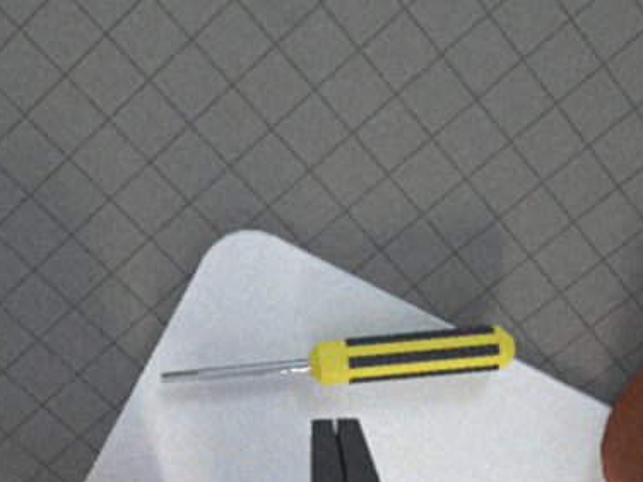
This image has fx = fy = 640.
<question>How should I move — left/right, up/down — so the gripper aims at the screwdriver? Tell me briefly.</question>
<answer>About 1.4 cm right and 0.5 cm up.</answer>
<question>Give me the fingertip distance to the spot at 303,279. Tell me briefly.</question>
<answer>Close to 4.4 cm.</answer>
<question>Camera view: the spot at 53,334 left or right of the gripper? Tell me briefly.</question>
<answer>Left!</answer>
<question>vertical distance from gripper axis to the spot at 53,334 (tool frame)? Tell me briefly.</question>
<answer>Target offset 0.6 cm up.</answer>
